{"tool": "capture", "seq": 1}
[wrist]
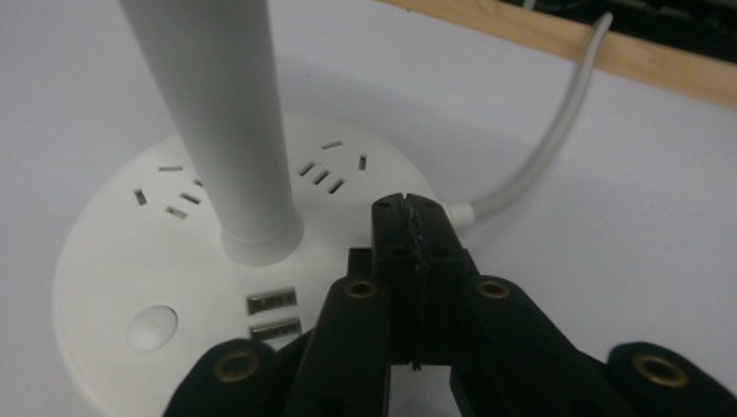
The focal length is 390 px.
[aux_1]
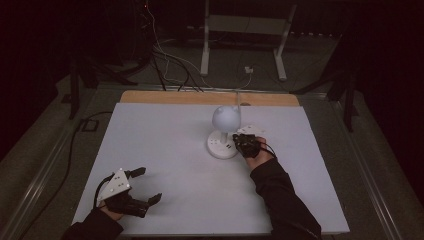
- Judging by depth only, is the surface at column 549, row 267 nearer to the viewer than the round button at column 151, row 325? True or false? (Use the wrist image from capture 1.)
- false
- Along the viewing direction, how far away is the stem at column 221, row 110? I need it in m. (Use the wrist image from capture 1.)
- The stem at column 221, row 110 sits about 0.070 metres away.
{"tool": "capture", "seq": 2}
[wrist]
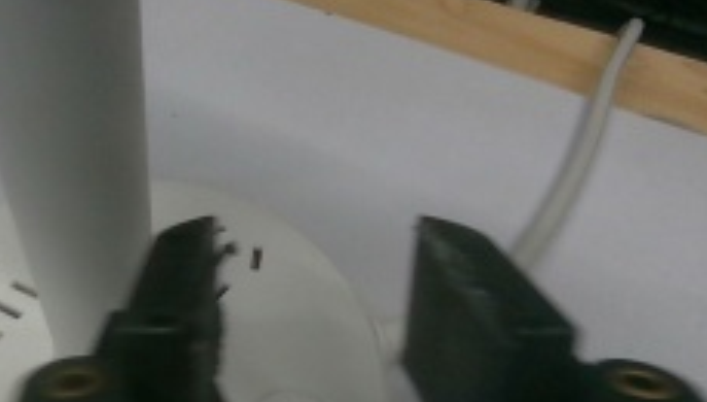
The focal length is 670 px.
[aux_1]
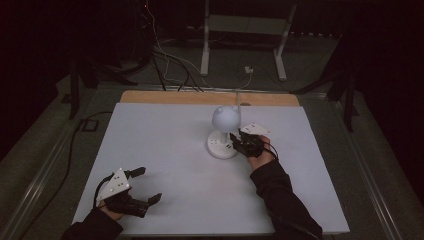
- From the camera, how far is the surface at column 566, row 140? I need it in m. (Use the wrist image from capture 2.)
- Close to 0.264 metres.
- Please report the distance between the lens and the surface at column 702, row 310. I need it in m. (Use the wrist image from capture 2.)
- Its depth is about 0.212 metres.
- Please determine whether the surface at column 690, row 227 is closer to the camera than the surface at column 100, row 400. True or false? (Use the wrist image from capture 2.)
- false
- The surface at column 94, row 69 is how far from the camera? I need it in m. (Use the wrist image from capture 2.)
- About 0.078 metres from the camera.
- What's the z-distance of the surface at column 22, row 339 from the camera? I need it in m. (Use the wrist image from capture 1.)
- Looks like 0.121 metres.
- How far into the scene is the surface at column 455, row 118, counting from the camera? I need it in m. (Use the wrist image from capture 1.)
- The surface at column 455, row 118 sits about 0.199 metres away.
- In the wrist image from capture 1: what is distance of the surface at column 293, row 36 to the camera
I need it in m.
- 0.236 metres.
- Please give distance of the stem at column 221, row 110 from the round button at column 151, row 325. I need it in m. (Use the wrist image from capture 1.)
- About 0.062 metres, straight-line.
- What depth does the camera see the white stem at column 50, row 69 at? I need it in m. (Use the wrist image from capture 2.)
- It's 0.076 metres away.
